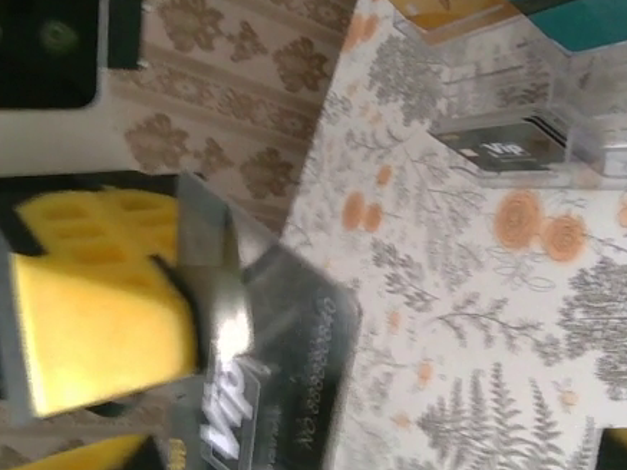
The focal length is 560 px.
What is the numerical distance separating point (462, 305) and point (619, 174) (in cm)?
13.8

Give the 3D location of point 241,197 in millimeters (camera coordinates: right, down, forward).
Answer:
(-89, -48, 722)

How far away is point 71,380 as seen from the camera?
0.115 meters

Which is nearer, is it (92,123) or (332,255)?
(92,123)

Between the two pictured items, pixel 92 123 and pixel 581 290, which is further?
pixel 581 290

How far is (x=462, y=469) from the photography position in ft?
1.140

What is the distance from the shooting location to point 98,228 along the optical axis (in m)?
0.136

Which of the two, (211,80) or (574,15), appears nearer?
(574,15)

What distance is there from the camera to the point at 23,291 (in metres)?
0.116

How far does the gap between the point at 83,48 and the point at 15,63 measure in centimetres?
1.8

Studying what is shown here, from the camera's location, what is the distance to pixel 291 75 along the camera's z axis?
702 millimetres

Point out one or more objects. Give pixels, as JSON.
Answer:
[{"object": "glossy black plastic card", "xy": [263, 374]}]

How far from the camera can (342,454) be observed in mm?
474

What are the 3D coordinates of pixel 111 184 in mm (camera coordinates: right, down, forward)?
(-57, -15, 167)

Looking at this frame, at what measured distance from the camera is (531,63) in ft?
1.194

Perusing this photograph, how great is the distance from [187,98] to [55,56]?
0.519 metres

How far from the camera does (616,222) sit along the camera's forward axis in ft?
0.930

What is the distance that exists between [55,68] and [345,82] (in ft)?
1.585
